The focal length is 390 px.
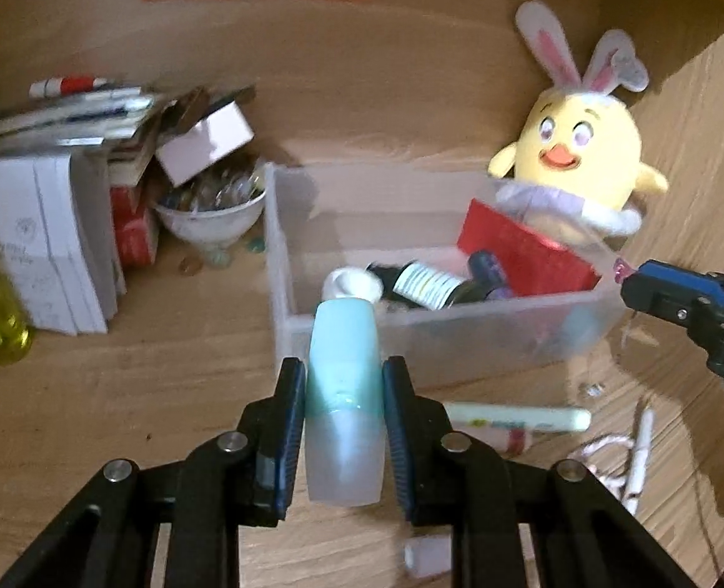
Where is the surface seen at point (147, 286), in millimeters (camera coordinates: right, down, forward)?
(-169, -4, 270)

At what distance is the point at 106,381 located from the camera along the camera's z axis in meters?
0.202

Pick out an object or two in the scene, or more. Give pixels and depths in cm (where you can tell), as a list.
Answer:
- small white tube [427,557]: 15.2 cm
- clear plastic bin [283,269]
- pale green tube [521,419]: 21.1 cm
- bowl [212,219]: 26.5 cm
- mint-capped tube [344,400]: 11.0 cm

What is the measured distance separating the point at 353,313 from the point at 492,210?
231 millimetres

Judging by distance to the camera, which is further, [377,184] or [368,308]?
[377,184]

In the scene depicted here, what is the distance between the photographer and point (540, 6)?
296 mm

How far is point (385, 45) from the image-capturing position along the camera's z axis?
31.6 centimetres

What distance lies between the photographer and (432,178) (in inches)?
12.07

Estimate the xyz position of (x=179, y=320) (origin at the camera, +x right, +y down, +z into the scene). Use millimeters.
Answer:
(-129, 20, 251)

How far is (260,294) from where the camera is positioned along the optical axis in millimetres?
284

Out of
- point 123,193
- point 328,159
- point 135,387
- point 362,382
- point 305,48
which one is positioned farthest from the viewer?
point 328,159

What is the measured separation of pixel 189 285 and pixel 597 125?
41.1 cm

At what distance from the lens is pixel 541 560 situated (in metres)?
0.057

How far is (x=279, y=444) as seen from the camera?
8.0 centimetres

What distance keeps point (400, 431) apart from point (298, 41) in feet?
1.100

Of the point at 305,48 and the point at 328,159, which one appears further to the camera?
the point at 328,159

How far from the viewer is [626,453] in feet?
0.676

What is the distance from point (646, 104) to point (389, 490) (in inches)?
18.94
